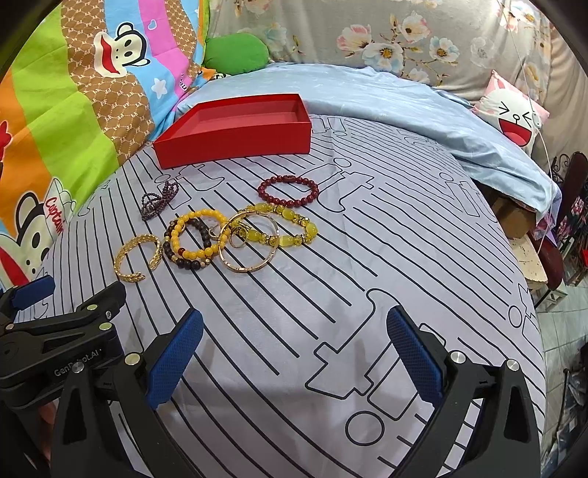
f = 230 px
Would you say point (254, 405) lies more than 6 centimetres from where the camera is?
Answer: Yes.
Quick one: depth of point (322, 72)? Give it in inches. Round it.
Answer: 32 inches.
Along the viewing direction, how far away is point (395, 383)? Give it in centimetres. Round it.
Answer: 12 centimetres.
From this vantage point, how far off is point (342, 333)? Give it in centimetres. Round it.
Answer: 15 centimetres.
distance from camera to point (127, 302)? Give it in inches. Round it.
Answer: 6 inches.
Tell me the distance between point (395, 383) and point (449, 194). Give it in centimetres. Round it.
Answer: 26 centimetres.
